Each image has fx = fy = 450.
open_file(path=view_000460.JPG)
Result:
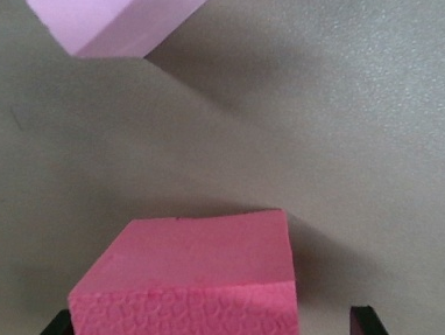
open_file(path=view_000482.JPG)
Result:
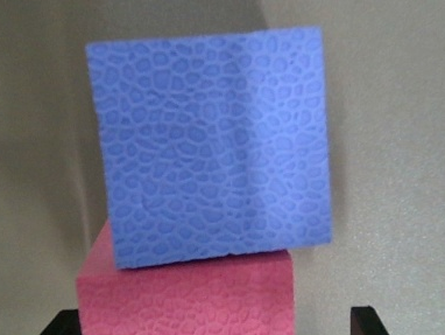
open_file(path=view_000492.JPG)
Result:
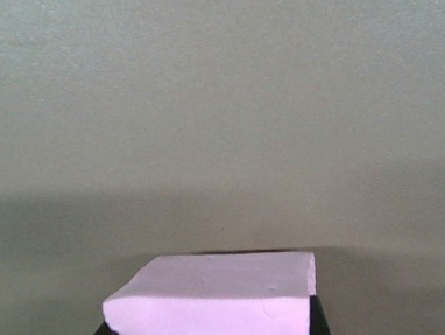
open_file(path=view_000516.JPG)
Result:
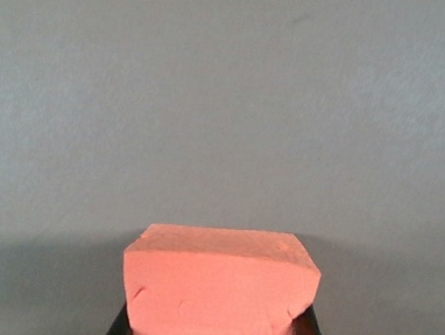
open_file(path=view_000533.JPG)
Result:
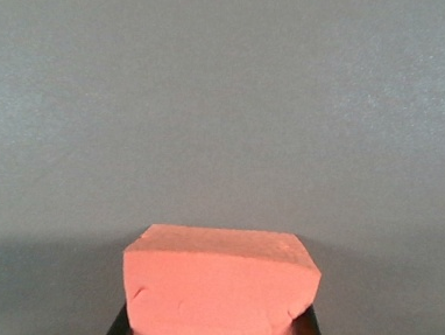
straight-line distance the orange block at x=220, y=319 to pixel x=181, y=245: 2.5 cm
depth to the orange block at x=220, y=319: 13.3 cm
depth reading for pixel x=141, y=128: 20.1 cm
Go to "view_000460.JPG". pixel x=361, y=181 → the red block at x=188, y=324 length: 8.4 cm
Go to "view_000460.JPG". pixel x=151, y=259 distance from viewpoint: 13.6 cm
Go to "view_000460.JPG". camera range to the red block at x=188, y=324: 11.6 cm
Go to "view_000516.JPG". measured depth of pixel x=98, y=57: 22.2 cm
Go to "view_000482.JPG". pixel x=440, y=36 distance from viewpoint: 16.7 cm
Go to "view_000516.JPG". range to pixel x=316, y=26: 20.9 cm
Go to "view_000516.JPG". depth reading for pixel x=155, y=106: 21.7 cm
